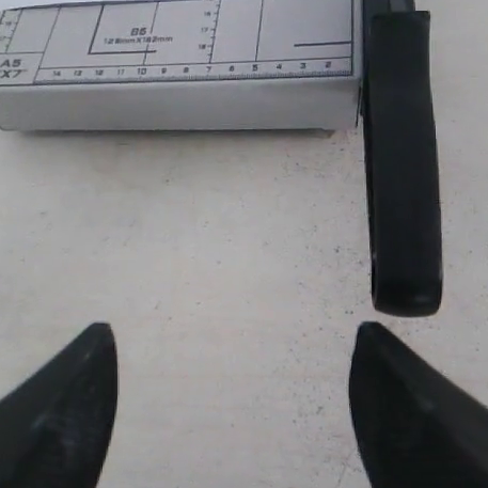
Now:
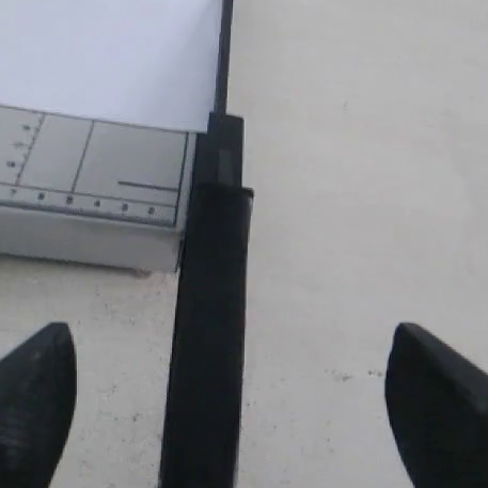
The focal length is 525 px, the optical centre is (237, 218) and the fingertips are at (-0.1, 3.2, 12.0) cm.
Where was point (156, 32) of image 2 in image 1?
out of view
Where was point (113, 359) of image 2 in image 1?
[311, 205]
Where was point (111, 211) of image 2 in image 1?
[292, 71]
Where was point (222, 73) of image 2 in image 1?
out of view
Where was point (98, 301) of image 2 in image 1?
[290, 161]
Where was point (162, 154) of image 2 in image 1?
[330, 11]
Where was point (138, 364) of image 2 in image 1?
[333, 208]
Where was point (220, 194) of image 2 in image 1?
[394, 22]
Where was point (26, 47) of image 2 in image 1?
out of view
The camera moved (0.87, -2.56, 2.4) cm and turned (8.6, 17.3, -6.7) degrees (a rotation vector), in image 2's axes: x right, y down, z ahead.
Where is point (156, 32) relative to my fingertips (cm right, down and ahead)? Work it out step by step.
Same point in image 1: out of view, so can't triangulate
Depth by eye ~ 26.6 cm
Right of the camera = (x - centre x) * depth / focal length = (156 - 237) * 26.6 / 525 = -4.1 cm
Down from the camera = (y - centre y) * depth / focal length = (32 - 218) * 26.6 / 525 = -9.4 cm
From the fingertips = (right, down, depth) - fingertips = (-4.1, -9.4, 26.6) - (-0.1, 3.2, 12.0) = (-4.0, -12.6, 14.6) cm
Between the fingers? no
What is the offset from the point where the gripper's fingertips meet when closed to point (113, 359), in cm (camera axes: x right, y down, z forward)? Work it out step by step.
Same point in image 1: (311, 205)
Lens distortion: small
Corrected for the turn = (311, 205) rotated by (-8.6, -17.3, 6.7) degrees = (148, 284)
Parallax in y = 284 - 359 = -75 px
Pixels from centre = 284 - 218 = 66 px
Depth = (focal length * move down - pixels from centre * move ahead) / parallax = (525 * (-2.56) - 66 * 2.4) / (-75) = (-1344 - 158.4) / (-75) = -1502.4 / (-75) = 20.0 cm
Right of the camera = (x - centre x) * depth / focal length = (113 - 237) * 20.0 / 525 = -4.7 cm
Down from the camera = (y - centre y) * depth / focal length = (359 - 218) * 20.0 / 525 = 5.4 cm
From the fingertips = (right, down, depth) - fingertips = (-4.7, 5.4, 20.0) - (-0.1, 3.2, 12.0) = (-4.6, 2.2, 8.0) cm
Between the fingers? no
